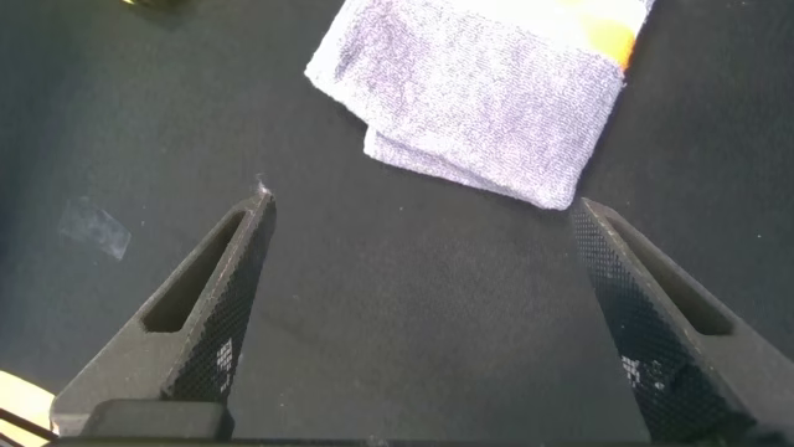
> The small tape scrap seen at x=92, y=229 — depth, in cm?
It's about 31.5 centimetres away.
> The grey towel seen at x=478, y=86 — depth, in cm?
It's about 23.4 centimetres away.
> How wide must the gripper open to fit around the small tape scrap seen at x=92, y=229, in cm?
It's about 2.8 centimetres across.
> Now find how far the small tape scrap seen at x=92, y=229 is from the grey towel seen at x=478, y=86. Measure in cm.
About 31.0 centimetres, straight-line.
